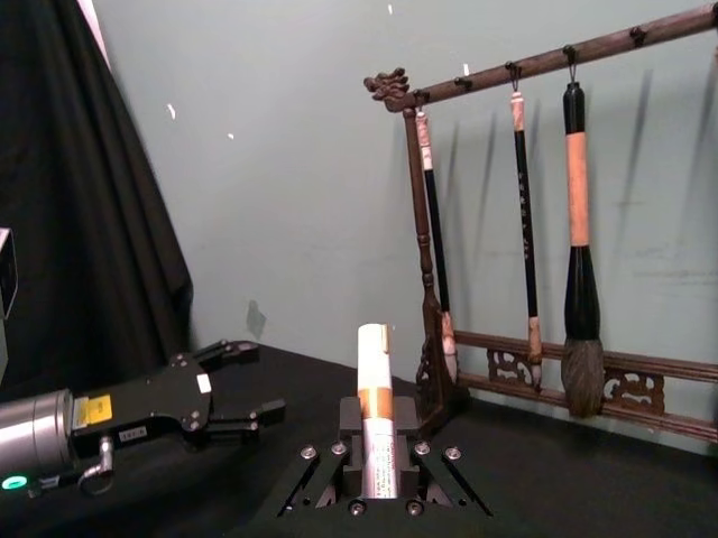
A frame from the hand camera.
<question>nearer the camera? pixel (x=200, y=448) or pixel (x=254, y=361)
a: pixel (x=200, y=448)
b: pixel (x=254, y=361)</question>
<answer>a</answer>
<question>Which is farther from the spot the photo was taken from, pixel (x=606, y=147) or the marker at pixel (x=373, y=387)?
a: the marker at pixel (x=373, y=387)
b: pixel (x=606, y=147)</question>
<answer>b</answer>
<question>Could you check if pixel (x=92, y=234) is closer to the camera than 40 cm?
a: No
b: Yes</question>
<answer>a</answer>
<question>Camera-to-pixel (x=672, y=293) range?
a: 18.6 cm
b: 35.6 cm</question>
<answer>b</answer>
